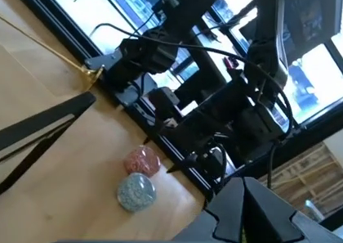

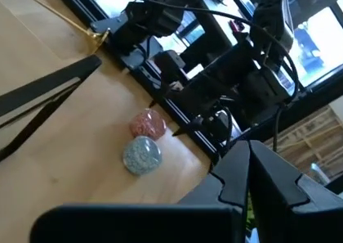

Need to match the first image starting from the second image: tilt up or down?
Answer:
up
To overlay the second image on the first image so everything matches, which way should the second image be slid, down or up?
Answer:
down
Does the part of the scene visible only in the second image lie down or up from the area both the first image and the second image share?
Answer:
down
